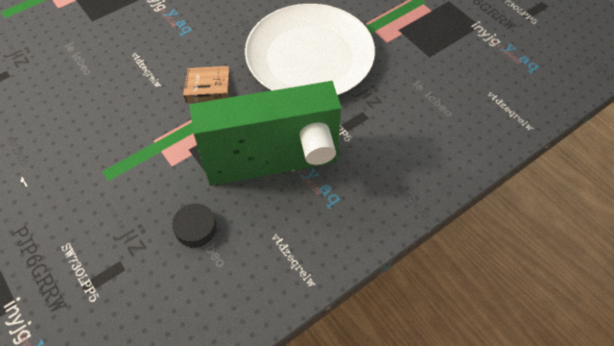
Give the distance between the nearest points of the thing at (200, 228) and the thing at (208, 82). 174 mm
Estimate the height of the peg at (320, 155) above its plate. 35 mm
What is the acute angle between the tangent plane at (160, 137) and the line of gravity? 90°
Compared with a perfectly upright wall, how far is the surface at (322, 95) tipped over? 90°
